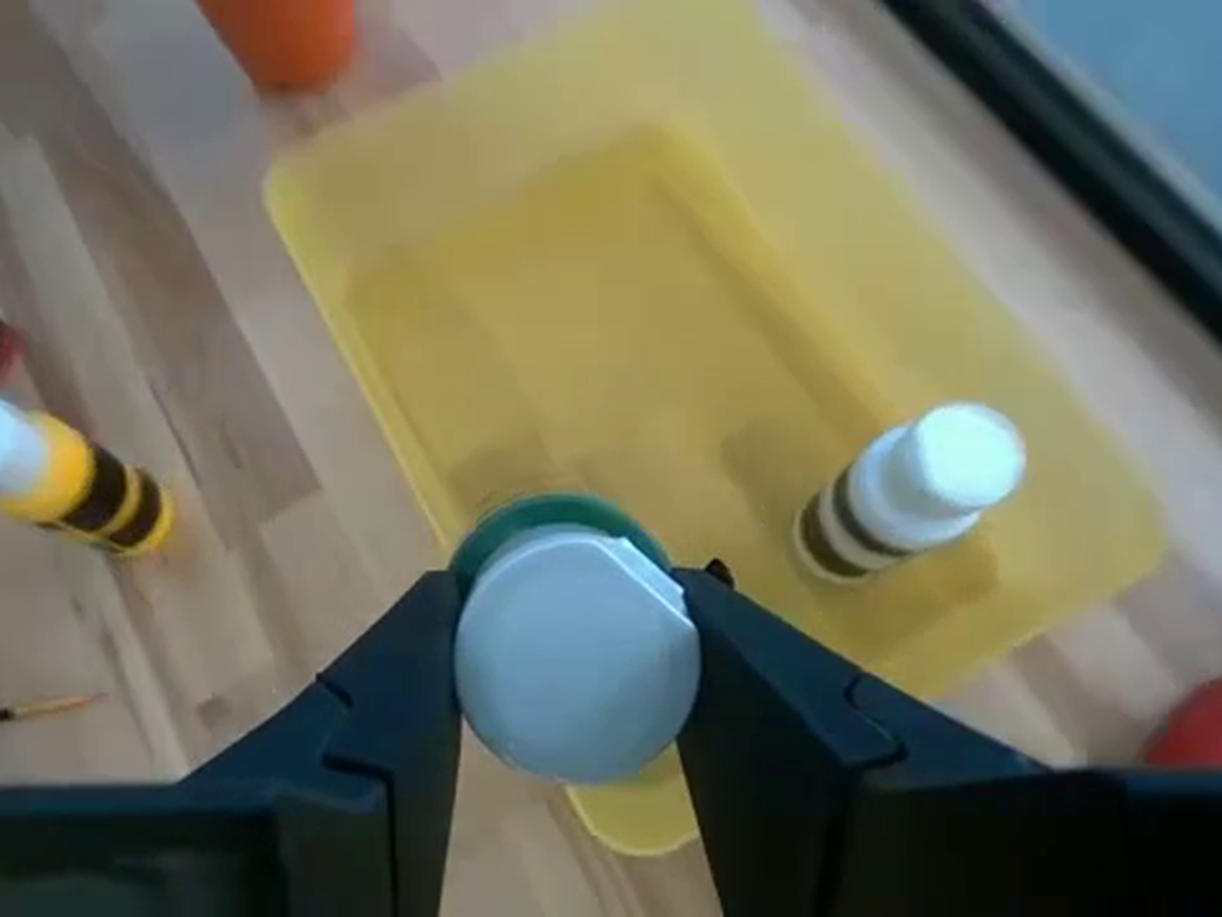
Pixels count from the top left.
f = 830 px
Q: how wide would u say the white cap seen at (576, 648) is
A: Approximately 1.0 inches
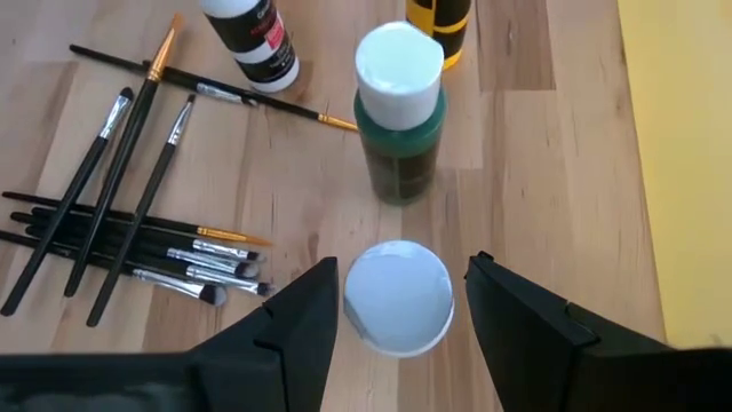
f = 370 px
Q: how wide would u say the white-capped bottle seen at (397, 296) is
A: Approximately 1.2 inches
